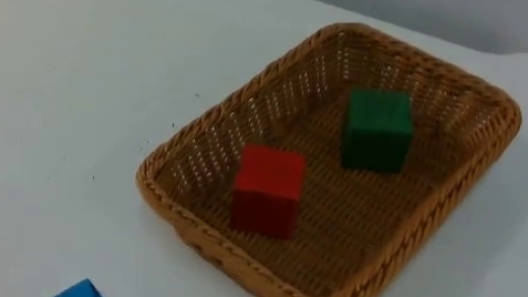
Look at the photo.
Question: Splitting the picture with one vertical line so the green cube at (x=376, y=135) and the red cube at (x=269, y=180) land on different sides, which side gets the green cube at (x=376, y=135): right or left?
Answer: right

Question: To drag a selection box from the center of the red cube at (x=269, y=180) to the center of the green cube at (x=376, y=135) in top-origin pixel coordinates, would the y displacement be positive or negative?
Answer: negative

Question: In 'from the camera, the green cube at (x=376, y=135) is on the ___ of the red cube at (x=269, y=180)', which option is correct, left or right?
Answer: right

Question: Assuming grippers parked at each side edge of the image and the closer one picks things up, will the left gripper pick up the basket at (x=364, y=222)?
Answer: no

